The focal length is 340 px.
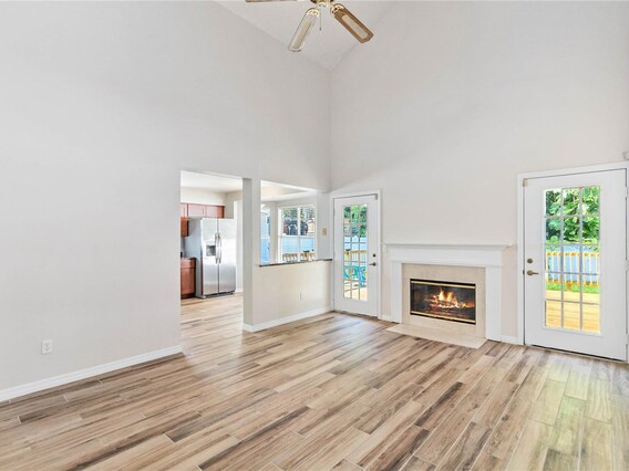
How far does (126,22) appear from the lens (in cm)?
357

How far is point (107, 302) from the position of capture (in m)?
3.44

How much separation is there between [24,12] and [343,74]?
4.37 meters

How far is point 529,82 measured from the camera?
4042 mm

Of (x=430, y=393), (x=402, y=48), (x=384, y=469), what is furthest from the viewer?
(x=402, y=48)

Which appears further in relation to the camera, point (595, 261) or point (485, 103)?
point (485, 103)

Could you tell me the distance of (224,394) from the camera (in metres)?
2.92

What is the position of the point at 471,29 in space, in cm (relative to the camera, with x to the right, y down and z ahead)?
(210, -277, 452)

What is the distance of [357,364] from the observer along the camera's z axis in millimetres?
3567

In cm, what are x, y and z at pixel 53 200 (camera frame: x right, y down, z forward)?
(-240, -32, 311)

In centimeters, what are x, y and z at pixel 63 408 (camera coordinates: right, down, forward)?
(-201, 139, 271)

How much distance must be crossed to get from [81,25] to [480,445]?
488 centimetres

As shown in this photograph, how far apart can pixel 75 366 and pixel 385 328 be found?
146 inches

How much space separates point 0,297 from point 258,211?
2883 mm

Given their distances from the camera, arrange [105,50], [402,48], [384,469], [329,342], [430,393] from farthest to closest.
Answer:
[402,48] > [329,342] > [105,50] > [430,393] > [384,469]

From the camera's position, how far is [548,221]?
3.97 meters

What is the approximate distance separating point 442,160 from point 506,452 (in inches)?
143

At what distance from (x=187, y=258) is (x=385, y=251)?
4845 millimetres

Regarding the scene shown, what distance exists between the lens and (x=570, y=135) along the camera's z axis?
379 centimetres

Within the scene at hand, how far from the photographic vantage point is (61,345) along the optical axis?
3.16 m

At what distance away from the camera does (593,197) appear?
3.69 m

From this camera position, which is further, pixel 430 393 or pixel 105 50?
pixel 105 50

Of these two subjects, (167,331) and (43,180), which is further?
(167,331)
